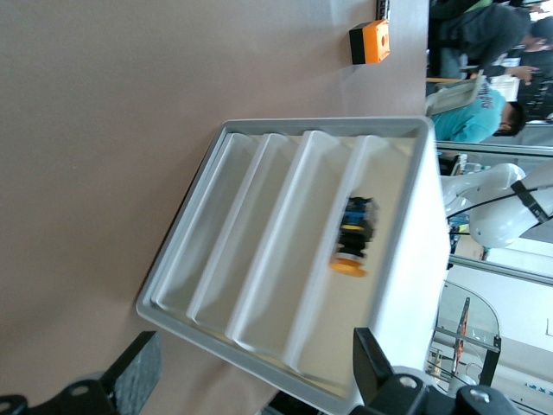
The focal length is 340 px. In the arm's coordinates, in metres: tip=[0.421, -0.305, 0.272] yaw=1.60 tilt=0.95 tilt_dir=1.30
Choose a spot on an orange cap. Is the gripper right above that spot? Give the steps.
Orange cap: at (348, 266)
Spot straight below the gripper: (41, 225)
Gap right in the image ≈ 0.176 m
Gap up in the image ≈ -0.049 m
Image right, in the arm's axes = (cos(yaw), sin(yaw)) = (cos(1.60), sin(1.60)) = (-0.029, 1.000)
Image up, in the arm's axes = (-sin(yaw), cos(yaw)) = (-1.000, -0.029)
Move = gap right × image right + gap up × image up = 0.176 × (-0.029, 1.000) + (-0.049) × (-1.000, -0.029) = (0.044, 0.177) m
Goal = tip + move = (0.421, -0.305) + (0.044, 0.177) = (0.465, -0.128) m
Length of the move = √(0.044² + 0.177²) = 0.182 m
Lined up (within 0.02 m)? 0.182 ≥ 0.02, so no
